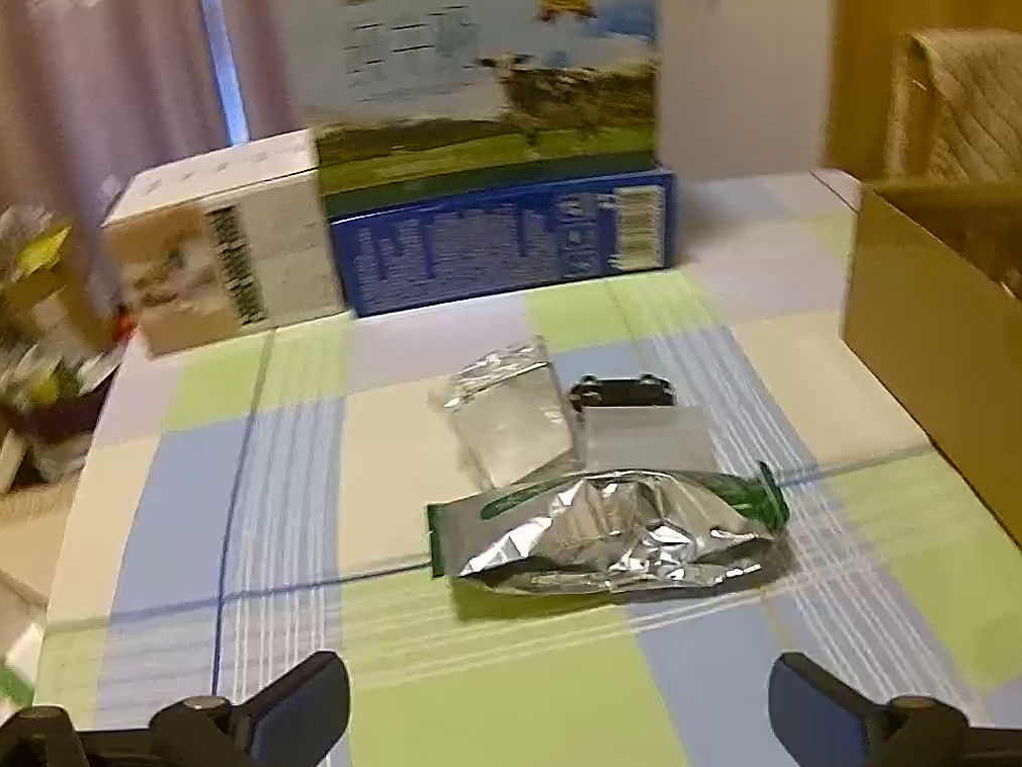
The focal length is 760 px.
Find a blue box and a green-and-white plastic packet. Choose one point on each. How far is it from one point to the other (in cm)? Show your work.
Blue box: at (517, 237), depth ≈ 58.3 cm
Green-and-white plastic packet: at (623, 529), depth ≈ 37.9 cm
Gap in the image plane ≈ 22.8 cm
Depth gap = 58.3 − 37.9 = 20.4 cm
Distance = √(gap in the image plane² + depth gap²) = √(22.8² + 20.4²) = 30.6 cm
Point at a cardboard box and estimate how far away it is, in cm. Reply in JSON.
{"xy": [219, 242], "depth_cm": 53.1}
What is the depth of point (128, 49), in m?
1.158
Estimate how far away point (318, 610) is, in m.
0.386
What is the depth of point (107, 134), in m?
1.260
